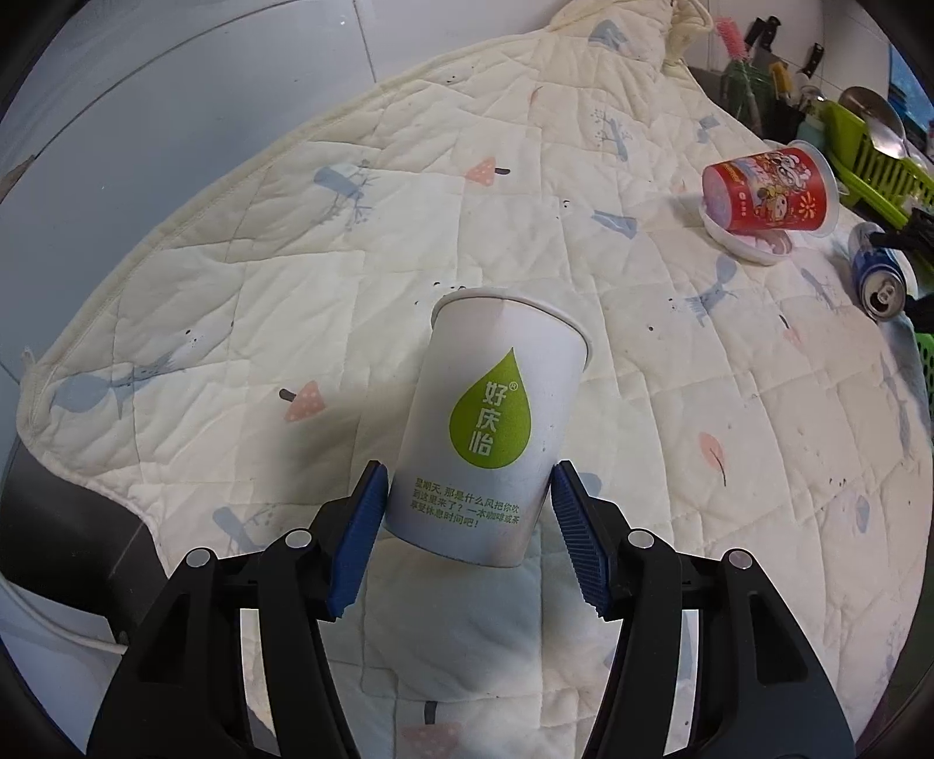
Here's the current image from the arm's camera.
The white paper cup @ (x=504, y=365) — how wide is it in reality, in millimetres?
49 mm.

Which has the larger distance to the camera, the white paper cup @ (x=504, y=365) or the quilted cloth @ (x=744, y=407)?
The quilted cloth.

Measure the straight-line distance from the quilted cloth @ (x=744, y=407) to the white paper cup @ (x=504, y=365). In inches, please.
6 in.

